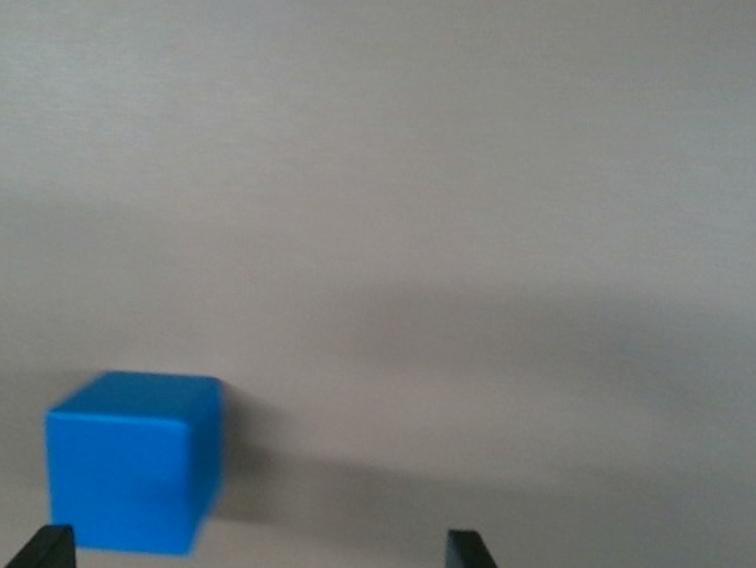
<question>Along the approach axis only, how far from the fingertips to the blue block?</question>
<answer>around 46 mm</answer>
